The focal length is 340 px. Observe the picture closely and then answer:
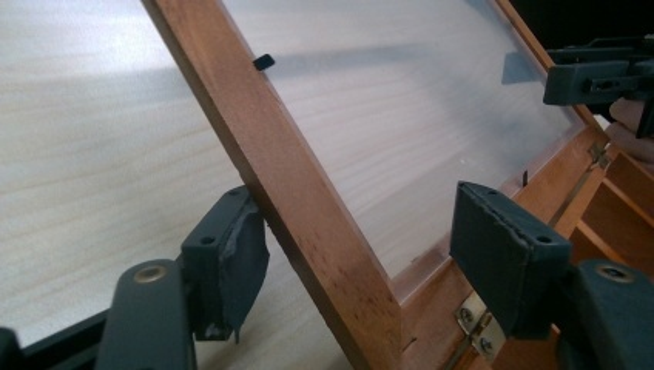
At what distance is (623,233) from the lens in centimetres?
19.1

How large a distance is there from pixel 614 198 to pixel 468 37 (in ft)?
0.934

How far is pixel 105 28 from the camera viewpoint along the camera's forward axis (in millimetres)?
179

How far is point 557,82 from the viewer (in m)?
0.202

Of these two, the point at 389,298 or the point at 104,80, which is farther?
the point at 104,80

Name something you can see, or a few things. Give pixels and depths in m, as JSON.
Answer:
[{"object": "hinge", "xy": [478, 324], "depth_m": 0.080}]

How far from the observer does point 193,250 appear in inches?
2.62

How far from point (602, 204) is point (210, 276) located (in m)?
0.225

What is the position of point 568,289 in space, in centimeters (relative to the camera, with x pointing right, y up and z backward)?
(4.5, -1.9, -6.1)

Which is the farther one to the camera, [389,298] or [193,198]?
[193,198]

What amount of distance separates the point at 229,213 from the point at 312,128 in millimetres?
127

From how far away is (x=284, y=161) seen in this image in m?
0.086

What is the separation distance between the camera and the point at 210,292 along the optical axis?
0.067 m

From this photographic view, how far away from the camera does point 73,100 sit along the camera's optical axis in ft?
0.481

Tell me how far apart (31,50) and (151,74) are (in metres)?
0.050

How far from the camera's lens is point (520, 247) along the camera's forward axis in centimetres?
6.6

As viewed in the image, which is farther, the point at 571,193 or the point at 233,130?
the point at 571,193

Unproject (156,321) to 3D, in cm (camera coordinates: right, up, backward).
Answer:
(-2.8, -2.2, -5.4)
